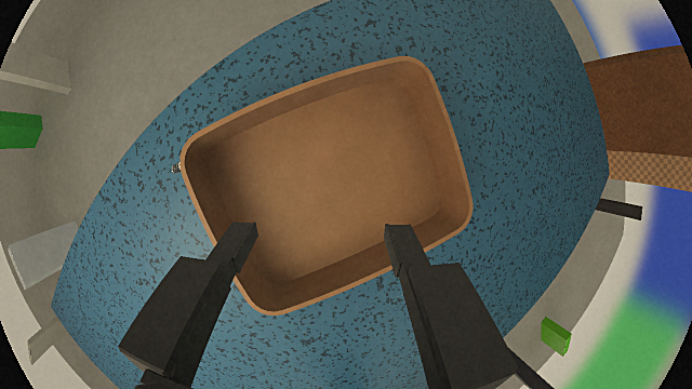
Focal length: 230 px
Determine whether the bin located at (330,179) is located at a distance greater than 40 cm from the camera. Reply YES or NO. NO
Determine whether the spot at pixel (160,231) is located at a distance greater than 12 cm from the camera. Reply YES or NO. YES
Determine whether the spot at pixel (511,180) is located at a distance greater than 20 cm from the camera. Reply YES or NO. YES
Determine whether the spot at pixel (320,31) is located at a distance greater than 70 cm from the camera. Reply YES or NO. NO
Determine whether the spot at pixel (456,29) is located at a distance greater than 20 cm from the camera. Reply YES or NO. YES
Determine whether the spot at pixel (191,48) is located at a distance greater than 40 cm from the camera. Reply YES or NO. YES
